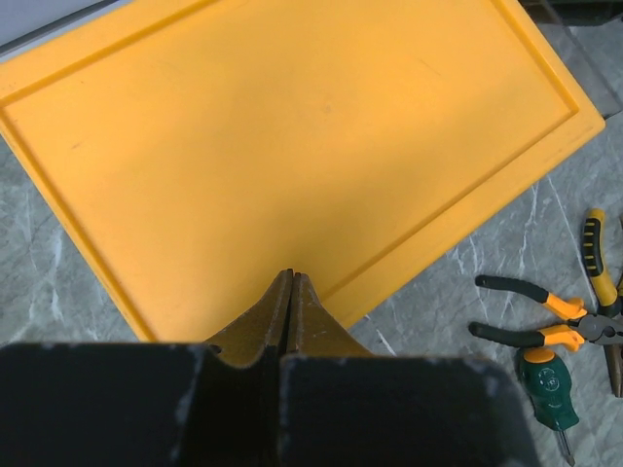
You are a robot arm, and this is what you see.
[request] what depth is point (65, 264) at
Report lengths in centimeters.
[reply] 27.4 cm.
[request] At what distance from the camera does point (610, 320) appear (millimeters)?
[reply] 318 mm.
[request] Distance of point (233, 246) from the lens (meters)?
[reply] 0.151 m.
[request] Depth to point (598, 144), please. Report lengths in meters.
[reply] 0.361 m.
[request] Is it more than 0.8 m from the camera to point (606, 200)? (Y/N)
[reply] N.
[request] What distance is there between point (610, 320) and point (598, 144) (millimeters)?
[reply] 167 mm.
